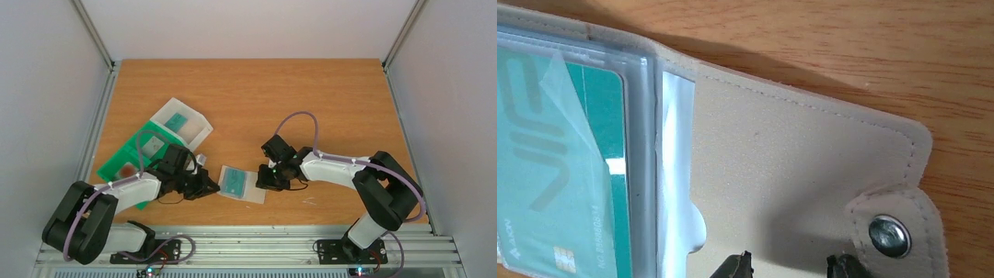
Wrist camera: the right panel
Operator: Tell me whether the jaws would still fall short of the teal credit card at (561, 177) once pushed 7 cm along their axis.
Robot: no
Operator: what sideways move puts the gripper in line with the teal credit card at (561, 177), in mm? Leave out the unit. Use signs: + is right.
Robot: -74
